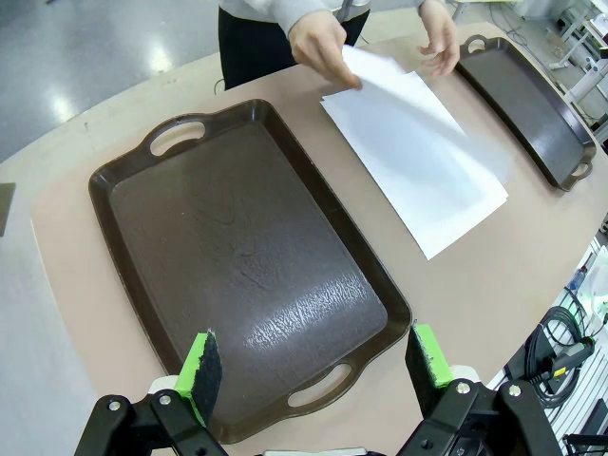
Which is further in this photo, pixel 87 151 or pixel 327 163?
pixel 87 151

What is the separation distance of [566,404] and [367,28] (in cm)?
229.6

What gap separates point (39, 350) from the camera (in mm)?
1068

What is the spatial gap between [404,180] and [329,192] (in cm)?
13.5

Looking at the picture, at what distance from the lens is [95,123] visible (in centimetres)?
144.5

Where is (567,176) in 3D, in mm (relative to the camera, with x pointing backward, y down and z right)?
(-576, -115, 574)

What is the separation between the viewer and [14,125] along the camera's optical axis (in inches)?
54.68

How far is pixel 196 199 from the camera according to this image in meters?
0.439

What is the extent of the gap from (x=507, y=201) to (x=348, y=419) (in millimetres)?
443

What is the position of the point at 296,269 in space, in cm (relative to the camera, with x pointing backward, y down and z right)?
(-42.6, 5.0, -0.7)

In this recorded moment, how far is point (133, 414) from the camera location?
84 mm

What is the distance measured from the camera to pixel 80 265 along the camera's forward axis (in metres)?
0.389

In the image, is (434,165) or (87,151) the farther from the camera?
(87,151)

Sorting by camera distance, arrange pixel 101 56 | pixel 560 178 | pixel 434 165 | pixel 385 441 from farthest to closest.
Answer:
pixel 101 56 → pixel 560 178 → pixel 434 165 → pixel 385 441

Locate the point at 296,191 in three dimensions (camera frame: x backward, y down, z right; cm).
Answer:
(-46.4, -5.2, -0.7)

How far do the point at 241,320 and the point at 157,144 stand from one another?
278 millimetres

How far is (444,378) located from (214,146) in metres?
0.444

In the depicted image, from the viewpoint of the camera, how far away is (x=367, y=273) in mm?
433

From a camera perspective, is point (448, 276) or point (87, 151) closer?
point (448, 276)

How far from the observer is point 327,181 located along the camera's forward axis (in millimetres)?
447

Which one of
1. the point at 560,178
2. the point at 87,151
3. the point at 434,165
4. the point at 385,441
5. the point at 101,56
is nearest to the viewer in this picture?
the point at 385,441

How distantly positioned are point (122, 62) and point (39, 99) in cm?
55.5

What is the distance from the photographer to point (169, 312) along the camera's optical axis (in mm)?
385
